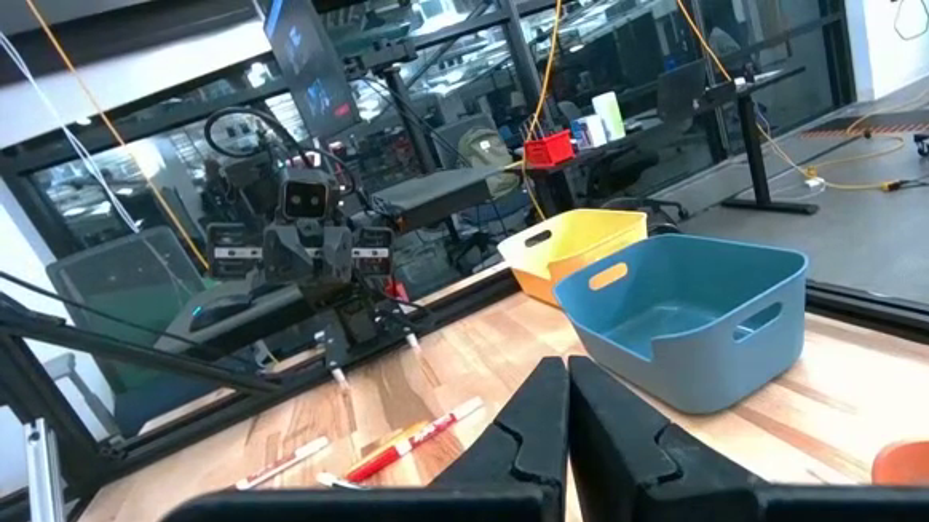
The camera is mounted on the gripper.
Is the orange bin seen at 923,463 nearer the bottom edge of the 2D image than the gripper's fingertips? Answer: Yes.
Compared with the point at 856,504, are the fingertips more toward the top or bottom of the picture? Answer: The fingertips are closer to the top edge than the point at 856,504.
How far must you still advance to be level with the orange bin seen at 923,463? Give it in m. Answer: The orange bin seen at 923,463: 0.077 meters.
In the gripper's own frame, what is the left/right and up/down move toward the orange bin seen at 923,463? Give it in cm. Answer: It's 15.6 centimeters right and 8.6 centimeters down in the gripper's frame.
